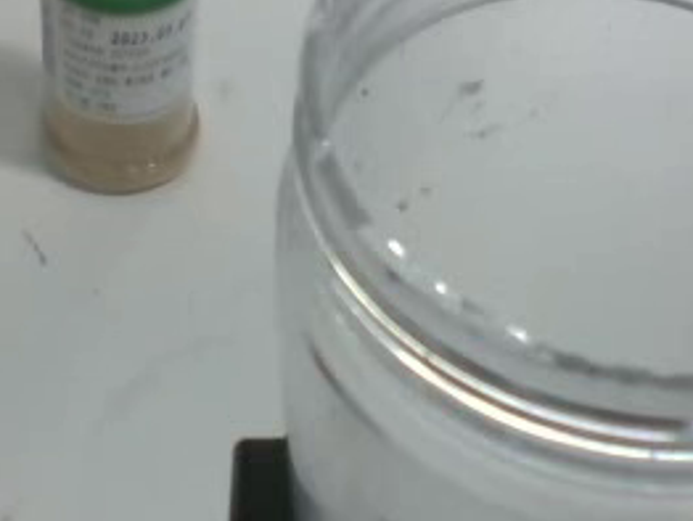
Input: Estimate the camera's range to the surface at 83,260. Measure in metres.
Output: It's about 0.356 m away.
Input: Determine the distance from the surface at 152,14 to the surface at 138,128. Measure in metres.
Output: Roughly 0.032 m in a straight line.
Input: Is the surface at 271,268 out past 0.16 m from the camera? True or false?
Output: true
